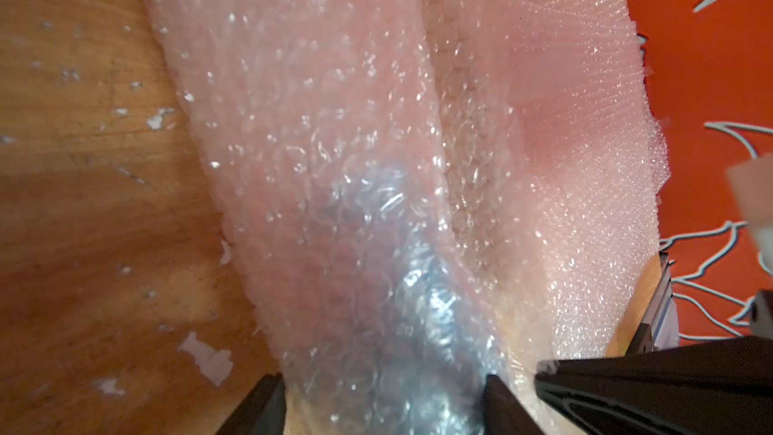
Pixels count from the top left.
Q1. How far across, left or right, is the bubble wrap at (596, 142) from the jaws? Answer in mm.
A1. Around 212 millimeters to the right.

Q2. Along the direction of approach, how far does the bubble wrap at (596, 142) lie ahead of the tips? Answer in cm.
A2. About 24.2 centimeters along the axis.

